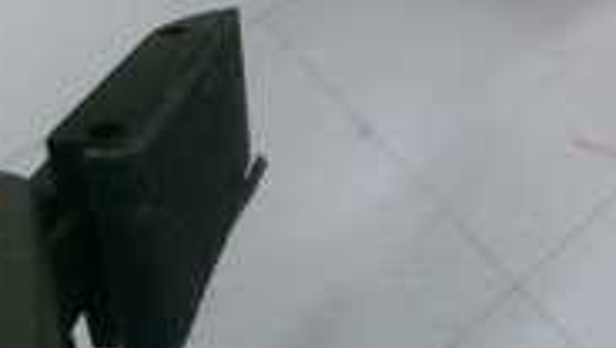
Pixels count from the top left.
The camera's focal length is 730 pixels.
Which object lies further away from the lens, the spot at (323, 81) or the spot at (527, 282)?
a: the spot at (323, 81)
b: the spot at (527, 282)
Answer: a
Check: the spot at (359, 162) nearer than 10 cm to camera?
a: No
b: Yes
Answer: a
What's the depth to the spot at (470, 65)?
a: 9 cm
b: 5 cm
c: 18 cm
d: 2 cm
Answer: c
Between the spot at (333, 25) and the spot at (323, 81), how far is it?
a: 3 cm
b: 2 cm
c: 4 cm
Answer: b
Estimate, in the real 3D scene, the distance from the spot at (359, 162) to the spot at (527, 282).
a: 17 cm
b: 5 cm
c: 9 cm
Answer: b
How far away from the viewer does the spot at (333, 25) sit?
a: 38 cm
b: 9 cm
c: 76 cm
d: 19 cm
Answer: d
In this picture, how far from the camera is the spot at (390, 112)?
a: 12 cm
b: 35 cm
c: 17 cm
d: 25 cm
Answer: c
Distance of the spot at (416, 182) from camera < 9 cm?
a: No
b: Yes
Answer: a
